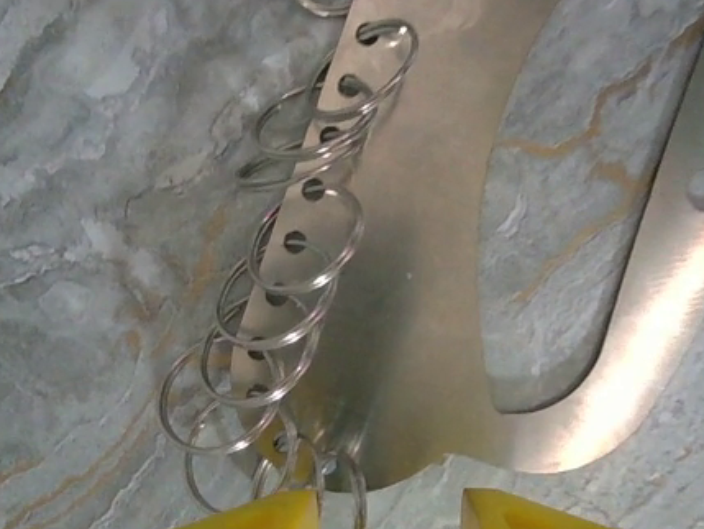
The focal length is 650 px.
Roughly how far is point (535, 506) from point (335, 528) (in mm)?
50

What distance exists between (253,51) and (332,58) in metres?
0.01

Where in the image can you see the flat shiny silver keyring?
(420, 253)

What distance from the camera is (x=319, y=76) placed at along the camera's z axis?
12.1 cm

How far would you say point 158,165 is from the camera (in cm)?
12.1

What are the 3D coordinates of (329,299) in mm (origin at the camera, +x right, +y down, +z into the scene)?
(-4, 7, 120)

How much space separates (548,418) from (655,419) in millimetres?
21

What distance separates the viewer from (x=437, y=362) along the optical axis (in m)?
0.12

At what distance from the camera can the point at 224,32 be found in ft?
0.40

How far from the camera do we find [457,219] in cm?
12.0

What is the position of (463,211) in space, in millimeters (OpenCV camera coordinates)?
(21, -10, 120)

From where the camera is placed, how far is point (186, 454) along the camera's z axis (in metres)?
0.12

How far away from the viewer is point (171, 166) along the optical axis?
0.398 ft

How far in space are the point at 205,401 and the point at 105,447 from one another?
21 mm

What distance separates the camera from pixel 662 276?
12.0 cm
